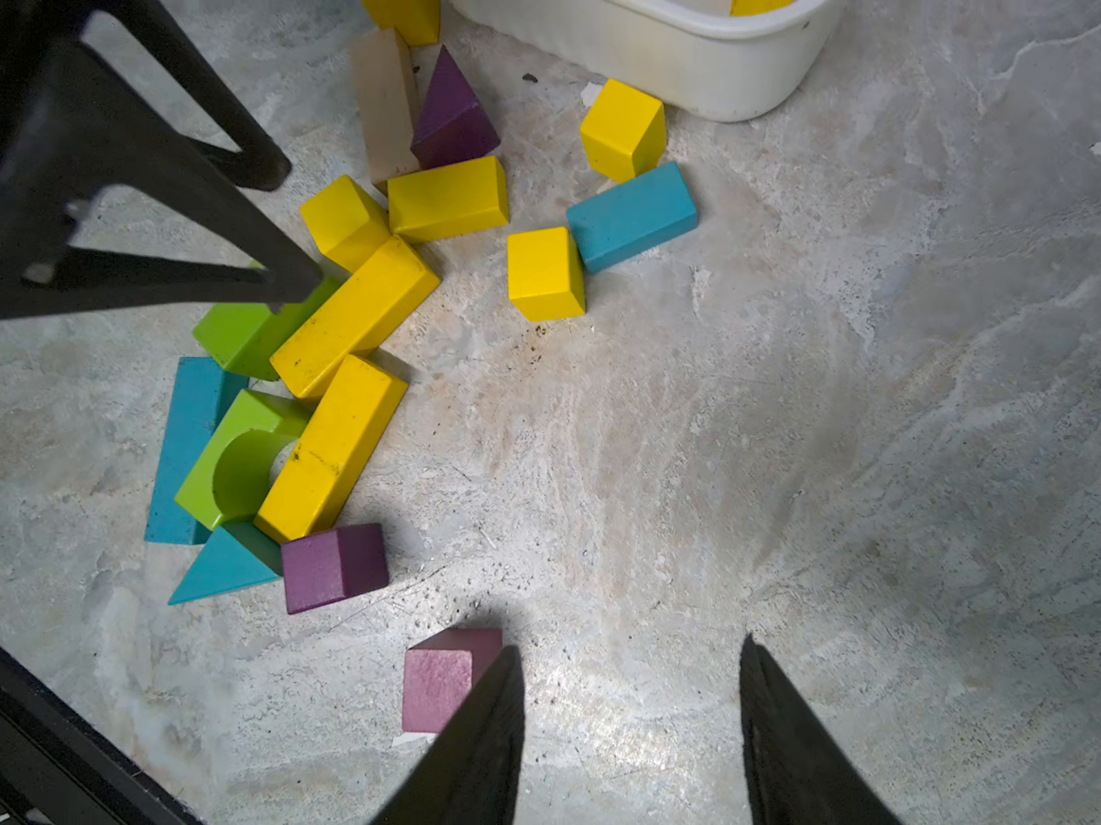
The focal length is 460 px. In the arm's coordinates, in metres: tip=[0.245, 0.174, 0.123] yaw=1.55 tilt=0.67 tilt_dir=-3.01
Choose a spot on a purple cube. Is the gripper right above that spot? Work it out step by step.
Purple cube: pixel (443, 678)
Spot straight below the gripper: (653, 581)
Error right in the picture: about -0.084 m
Error up in the picture: about -0.034 m
Picture right, in the arm's axes = (cos(yaw), sin(yaw)) = (cos(1.55), sin(1.55)) = (0.021, 1.000)
Picture up, in the arm's axes = (-sin(yaw), cos(yaw)) = (-1.000, 0.021)
Move = error right * picture right + error up * picture up = -0.084 * (0.021, 1.000) + (-0.034) * (-1.000, 0.021) = (0.032, -0.085) m
Target = tip + move = (0.245, 0.174) + (0.032, -0.085) = (0.277, 0.089) m
Distance to move = sqrt(0.032^2 + (-0.085)^2) = 0.091 m
Lined up (within 0.02 m)? 0.091 >= 0.02, so no
